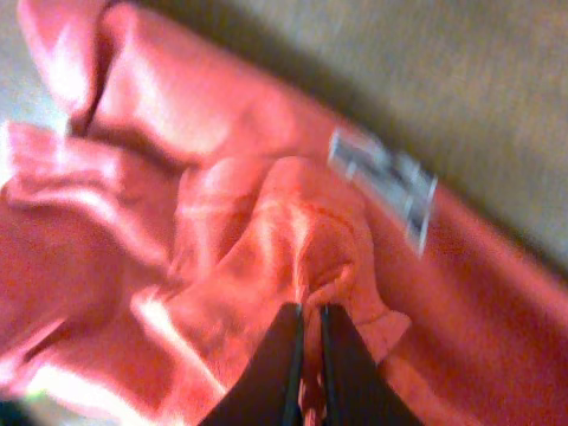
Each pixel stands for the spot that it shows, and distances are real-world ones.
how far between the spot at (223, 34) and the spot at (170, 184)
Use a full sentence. The distance of the spot at (223, 34) from the spot at (170, 184) is about 6.2 centimeters.
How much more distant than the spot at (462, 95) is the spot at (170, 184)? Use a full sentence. Seen from the camera, the spot at (170, 184) lies further off than the spot at (462, 95) by about 3.4 centimeters.
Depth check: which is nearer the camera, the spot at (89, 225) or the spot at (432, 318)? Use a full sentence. Weighing the spot at (89, 225) against the spot at (432, 318) for camera distance, the nearer is the spot at (432, 318).
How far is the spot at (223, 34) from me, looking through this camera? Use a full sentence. The spot at (223, 34) has a depth from the camera of 15.3 centimeters.
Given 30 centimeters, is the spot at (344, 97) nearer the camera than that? yep
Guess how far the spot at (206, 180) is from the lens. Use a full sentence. Seen from the camera, the spot at (206, 180) lies at a depth of 13.2 centimeters.
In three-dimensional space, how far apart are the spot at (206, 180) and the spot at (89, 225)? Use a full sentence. Measured point to point, the spot at (206, 180) and the spot at (89, 225) are 5.2 centimeters apart.
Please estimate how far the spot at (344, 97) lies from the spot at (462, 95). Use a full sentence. Taking depth into account, the spot at (344, 97) and the spot at (462, 95) are 3.9 centimeters apart.
